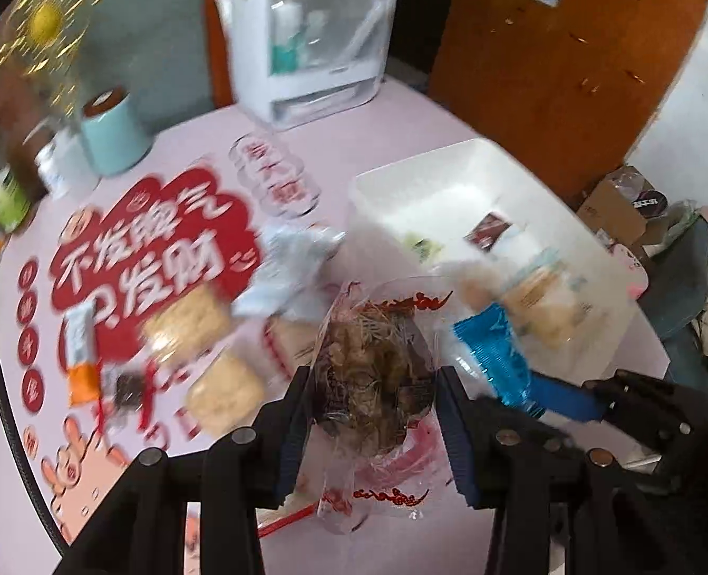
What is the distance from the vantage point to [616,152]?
1.152m

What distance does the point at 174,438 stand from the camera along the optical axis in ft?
0.840

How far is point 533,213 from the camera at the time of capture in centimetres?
39.8

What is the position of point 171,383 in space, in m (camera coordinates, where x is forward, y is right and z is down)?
(0.284, -0.188, 0.096)

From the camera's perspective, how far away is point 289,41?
397 millimetres

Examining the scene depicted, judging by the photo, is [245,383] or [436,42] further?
[436,42]

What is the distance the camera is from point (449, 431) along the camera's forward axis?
0.093 m

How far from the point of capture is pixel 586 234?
1.105 ft

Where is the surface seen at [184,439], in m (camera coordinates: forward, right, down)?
(0.257, -0.165, 0.145)

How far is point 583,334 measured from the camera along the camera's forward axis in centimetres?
31.8

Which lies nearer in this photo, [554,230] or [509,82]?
[554,230]

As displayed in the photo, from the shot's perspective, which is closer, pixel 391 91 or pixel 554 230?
pixel 554 230

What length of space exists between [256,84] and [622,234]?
1622mm

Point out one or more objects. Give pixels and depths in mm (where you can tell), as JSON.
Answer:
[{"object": "silver bag", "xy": [289, 263], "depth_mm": 304}, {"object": "orange bar", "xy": [81, 358]}]

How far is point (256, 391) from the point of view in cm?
26.7

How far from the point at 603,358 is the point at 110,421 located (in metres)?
0.525

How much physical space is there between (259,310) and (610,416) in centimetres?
29.5

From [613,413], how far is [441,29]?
2989 mm
